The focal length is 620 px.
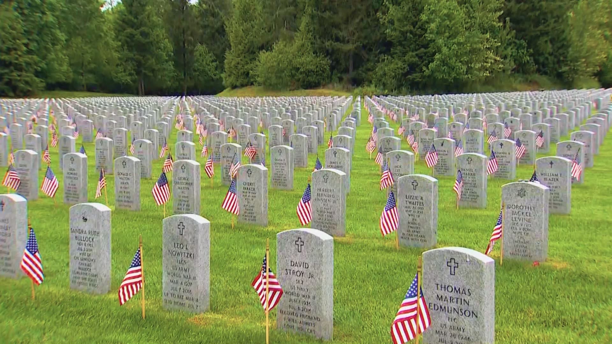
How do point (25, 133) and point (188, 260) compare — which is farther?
point (25, 133)

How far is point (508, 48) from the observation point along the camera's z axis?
64.3 m

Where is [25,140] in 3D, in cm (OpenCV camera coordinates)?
(-764, -85, 1675)

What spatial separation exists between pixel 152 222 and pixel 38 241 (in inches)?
76.0

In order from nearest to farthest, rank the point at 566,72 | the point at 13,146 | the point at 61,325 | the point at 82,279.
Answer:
the point at 61,325 → the point at 82,279 → the point at 13,146 → the point at 566,72

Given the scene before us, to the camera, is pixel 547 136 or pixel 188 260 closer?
pixel 188 260

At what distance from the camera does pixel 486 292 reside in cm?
520

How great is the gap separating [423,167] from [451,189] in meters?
3.10

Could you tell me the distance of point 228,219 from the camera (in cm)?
1107

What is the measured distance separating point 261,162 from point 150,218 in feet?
15.0

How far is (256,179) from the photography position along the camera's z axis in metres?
10.5

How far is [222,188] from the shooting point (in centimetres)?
1402

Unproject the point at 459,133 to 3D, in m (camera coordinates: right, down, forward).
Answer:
(4.79, -1.21, 19.25)

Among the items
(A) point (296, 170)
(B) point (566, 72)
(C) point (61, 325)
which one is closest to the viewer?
(C) point (61, 325)

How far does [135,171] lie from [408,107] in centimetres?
2282

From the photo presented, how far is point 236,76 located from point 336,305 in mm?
65006

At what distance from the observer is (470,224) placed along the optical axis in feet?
34.1

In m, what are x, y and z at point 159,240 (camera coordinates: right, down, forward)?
(-2.28, 1.06, 9.57)

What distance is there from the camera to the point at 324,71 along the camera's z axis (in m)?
60.6

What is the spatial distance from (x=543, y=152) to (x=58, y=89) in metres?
62.2

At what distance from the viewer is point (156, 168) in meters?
16.8

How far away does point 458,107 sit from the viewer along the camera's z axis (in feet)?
102

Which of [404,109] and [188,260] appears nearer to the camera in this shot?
[188,260]
